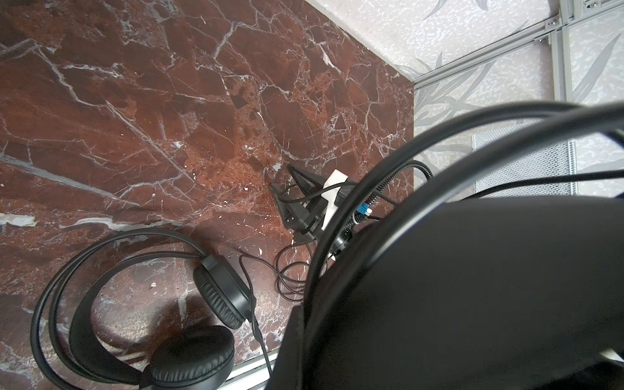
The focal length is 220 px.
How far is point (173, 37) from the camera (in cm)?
33.9
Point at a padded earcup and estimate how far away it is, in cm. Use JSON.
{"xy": [232, 320], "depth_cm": 28.7}
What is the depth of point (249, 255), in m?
0.404
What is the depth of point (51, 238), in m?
0.257
